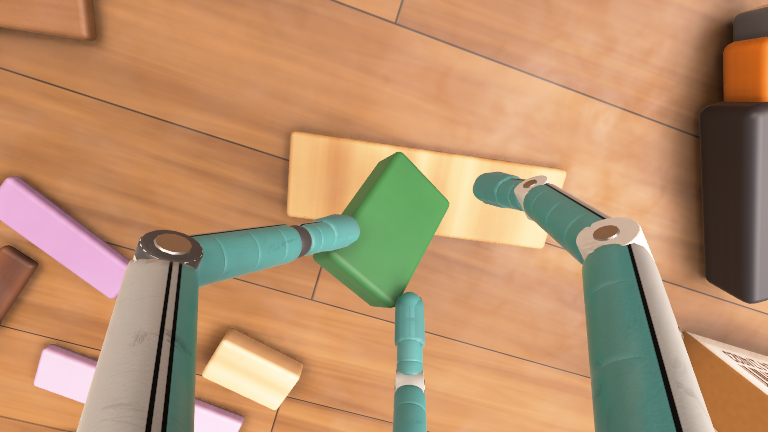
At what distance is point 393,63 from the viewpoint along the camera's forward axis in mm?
258

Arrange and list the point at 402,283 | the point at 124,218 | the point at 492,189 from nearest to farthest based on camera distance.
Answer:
the point at 492,189, the point at 402,283, the point at 124,218

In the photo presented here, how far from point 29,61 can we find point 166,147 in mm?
108

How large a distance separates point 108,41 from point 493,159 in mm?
299

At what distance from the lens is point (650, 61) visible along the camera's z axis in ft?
0.85

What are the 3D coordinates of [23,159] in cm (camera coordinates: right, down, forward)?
(-29.0, -4.5, 28.1)

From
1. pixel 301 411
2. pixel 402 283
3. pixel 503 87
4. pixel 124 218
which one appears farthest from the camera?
pixel 301 411

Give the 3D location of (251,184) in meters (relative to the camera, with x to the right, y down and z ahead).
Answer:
(-0.109, -0.026, 0.288)

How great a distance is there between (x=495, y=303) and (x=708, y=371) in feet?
0.62

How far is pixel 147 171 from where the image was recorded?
0.932ft

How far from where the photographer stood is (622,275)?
72mm

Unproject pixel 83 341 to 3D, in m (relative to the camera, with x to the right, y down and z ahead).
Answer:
(-0.291, 0.122, 0.338)

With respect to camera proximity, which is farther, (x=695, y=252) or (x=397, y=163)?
(x=695, y=252)

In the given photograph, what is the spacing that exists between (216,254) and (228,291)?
0.829ft

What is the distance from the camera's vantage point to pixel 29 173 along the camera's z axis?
0.28 m

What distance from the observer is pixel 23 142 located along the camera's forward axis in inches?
10.88

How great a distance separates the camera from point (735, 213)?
261mm

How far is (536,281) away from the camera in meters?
0.32

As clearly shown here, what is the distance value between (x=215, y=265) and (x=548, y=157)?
26.5cm

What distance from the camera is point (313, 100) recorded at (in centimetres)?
26.7

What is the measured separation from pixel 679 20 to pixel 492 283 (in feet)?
0.79

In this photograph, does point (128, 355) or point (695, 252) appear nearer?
point (128, 355)
